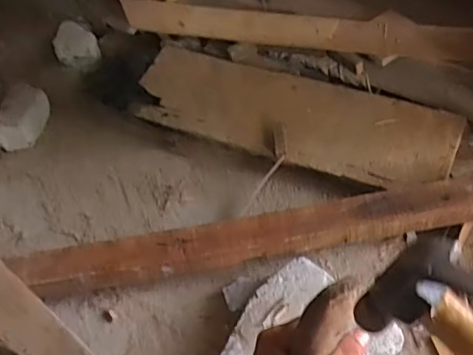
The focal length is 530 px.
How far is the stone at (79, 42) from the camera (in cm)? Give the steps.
Edges: (55, 34), (100, 59)
Actual size ≈ 11.8 cm
Apparent size = √((100 - 55)² + (59 - 34)²) = 51 px
Depth = focal length × actual size / apparent size = 530 × 11.8 / 51 = 122.6 cm
